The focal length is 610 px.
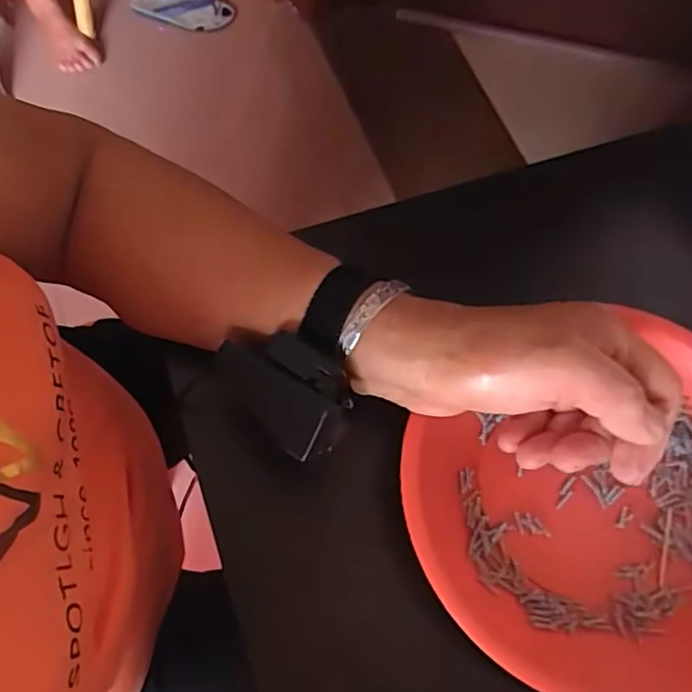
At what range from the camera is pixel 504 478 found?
0.35 metres

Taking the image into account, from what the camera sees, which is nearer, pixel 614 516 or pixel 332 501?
pixel 614 516

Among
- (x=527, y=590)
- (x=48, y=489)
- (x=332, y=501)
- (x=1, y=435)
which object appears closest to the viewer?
(x=1, y=435)

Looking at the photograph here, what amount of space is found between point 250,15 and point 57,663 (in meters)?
1.56

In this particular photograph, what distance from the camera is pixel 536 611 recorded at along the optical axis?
32.3 cm

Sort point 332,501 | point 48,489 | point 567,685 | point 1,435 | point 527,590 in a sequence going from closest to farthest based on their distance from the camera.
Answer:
point 1,435
point 48,489
point 567,685
point 527,590
point 332,501

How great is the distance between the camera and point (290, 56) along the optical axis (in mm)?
1514

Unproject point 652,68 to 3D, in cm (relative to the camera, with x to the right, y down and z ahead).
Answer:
(61.1, -57.4, 143.4)

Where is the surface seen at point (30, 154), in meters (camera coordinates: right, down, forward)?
(-0.169, -0.102, 0.303)

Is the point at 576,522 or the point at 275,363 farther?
the point at 576,522

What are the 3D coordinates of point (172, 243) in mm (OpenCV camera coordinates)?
(-91, -52, 302)

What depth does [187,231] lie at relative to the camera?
0.30m

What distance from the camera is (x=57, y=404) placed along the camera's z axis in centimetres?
25.7

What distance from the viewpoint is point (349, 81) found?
68.51 inches

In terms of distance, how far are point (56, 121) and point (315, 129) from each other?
1.35m

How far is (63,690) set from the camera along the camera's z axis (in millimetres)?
225

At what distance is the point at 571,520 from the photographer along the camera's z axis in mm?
345

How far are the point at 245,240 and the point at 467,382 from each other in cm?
12.7

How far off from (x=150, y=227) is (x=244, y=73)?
137.6 centimetres

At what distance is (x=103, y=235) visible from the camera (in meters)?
0.30

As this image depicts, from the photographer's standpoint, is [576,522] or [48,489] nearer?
[48,489]

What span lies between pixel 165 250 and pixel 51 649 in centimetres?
18.8

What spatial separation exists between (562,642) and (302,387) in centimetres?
18.1
